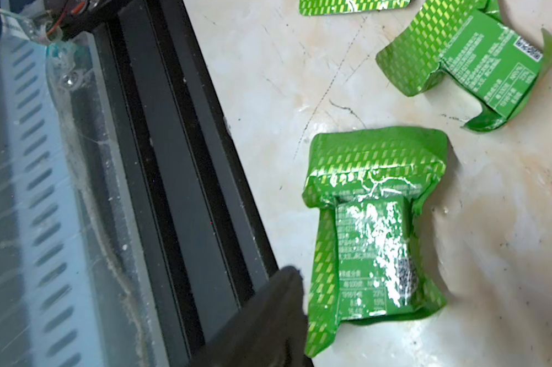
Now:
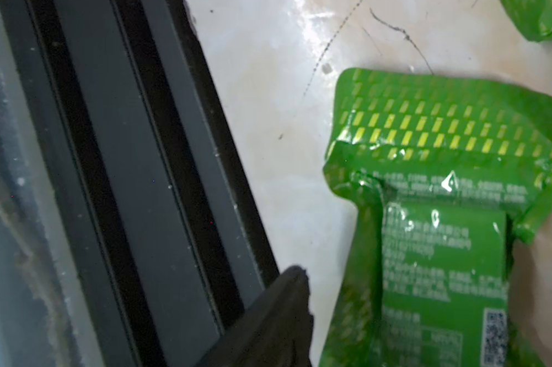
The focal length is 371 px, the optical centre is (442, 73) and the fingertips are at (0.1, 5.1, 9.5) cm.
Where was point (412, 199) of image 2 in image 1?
[354, 203]
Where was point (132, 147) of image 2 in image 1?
[192, 212]
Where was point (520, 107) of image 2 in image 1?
[414, 137]
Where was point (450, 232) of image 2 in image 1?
[374, 215]
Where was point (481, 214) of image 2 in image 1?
[392, 201]
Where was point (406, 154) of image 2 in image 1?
[349, 177]
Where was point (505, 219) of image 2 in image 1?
[405, 201]
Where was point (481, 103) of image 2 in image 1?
[391, 138]
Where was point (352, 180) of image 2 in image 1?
[320, 201]
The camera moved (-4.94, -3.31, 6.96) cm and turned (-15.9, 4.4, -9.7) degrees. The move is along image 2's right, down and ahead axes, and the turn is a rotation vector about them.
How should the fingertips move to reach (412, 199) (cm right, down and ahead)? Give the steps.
Same point in image 1: (354, 203)
Lens distortion: small
Corrected for the turn = (354, 203) rotated by (15.9, -4.4, 9.7) degrees = (317, 79)
Shift in y = 79 - 199 = -120 px
Pixels from centre = 79 - 73 = 6 px
Depth = (focal length × move down - pixels from centre × move ahead) / shift = (371 × (-3.31) - 6 × 6.96) / (-120) = (-1228.01 - 41.76) / (-120) = -1269.77 / (-120) = 10.6 cm
Right of the camera ≈ -0.9 cm
Down from the camera ≈ 3.4 cm
Offset = (right, down, depth) - fingertips = (-0.9, 3.4, 10.6) - (0.1, 5.1, 9.5) = (-1.0, -1.7, 1.1) cm
Is that point where the fingertips would close? no
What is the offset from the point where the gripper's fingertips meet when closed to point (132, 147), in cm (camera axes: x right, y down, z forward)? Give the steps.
Same point in image 1: (192, 212)
Lens distortion: small, but non-square pixels can throw off triangulation
Depth ≈ 12.2 cm
Right of the camera = (x - centre x) × depth / focal length = (132 - 442) × 12.2 / 371 = -10.2 cm
Down from the camera = (y - centre y) × depth / focal length = (147 - 73) × 12.2 / 371 = 2.4 cm
Offset = (right, down, depth) - fingertips = (-10.2, 2.4, 12.2) - (0.1, 5.1, 9.5) = (-10.3, -2.7, 2.7) cm
Is that point where the fingertips would close? no
